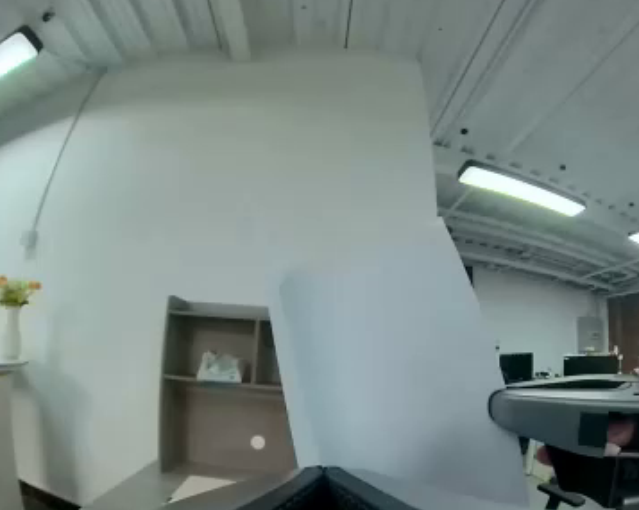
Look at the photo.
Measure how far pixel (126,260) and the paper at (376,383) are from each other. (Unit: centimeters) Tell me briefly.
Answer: The distance from pixel (126,260) to the paper at (376,383) is 122.8 centimeters.
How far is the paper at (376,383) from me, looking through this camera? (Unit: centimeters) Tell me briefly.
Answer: The paper at (376,383) has a depth from the camera of 14.0 centimeters.
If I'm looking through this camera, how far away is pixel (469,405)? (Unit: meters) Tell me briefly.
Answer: The estimated depth of pixel (469,405) from the camera is 0.137 meters.
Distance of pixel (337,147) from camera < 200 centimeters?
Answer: Yes.
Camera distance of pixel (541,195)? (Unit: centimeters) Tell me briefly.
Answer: From where the picture was taken, pixel (541,195) is about 179.5 centimeters away.
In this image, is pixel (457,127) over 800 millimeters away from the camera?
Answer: Yes.
